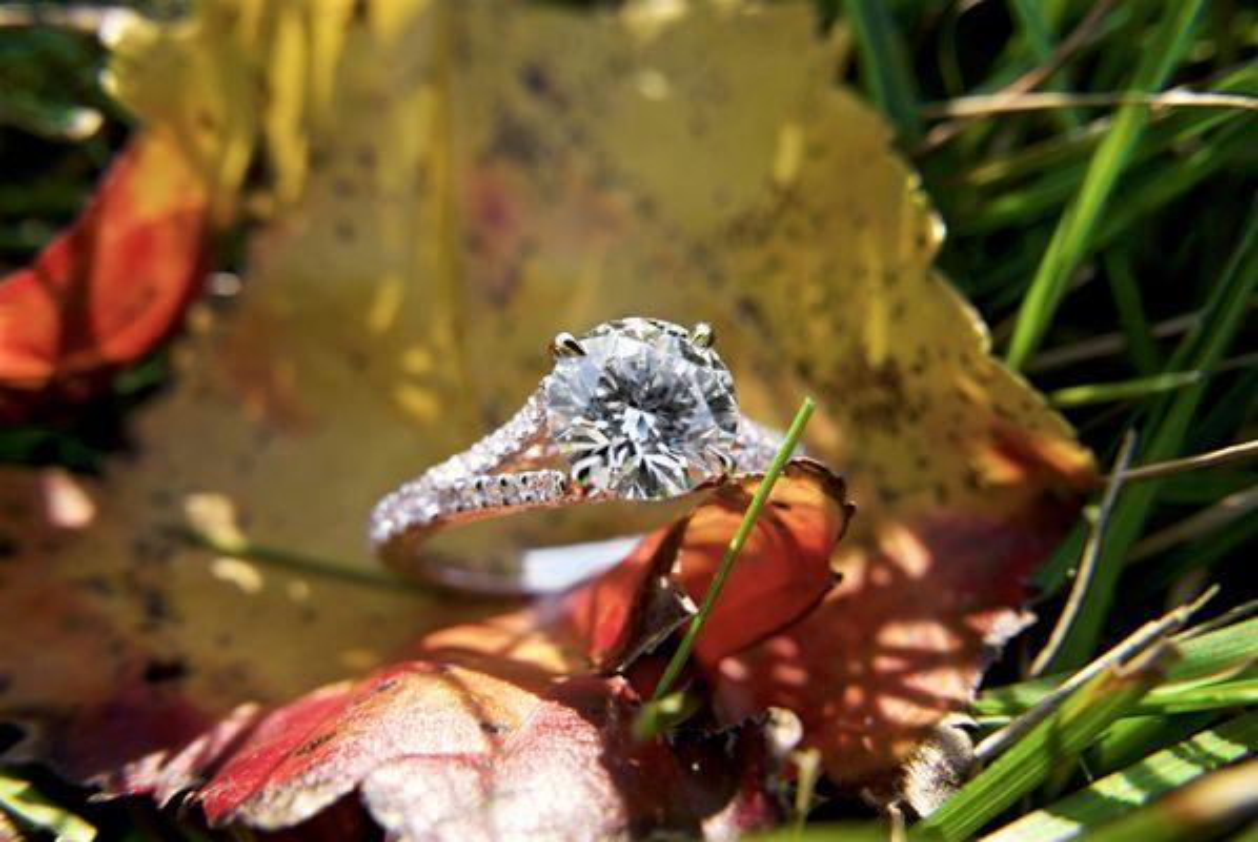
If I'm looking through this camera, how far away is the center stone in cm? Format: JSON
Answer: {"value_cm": 8.3}
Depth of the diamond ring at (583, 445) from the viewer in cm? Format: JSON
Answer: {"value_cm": 8.2}
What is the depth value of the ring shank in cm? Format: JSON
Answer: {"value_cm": 8.6}
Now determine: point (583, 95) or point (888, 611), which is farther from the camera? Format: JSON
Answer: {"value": "point (583, 95)"}
